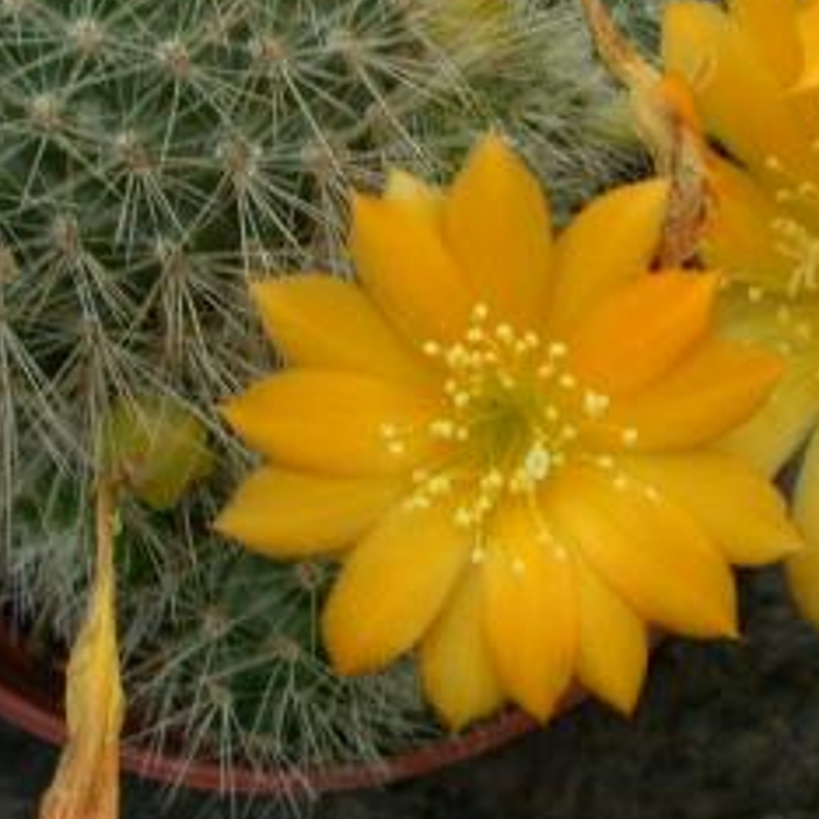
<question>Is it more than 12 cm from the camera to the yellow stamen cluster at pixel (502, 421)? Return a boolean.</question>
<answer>True</answer>
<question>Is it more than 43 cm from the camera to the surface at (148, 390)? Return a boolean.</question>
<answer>False</answer>
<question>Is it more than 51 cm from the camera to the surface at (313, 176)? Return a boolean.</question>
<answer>False</answer>
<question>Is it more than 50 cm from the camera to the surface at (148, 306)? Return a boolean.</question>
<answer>False</answer>
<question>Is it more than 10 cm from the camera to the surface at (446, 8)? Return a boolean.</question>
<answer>True</answer>
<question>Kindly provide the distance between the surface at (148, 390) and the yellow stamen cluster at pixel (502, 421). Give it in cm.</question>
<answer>2.5 cm</answer>
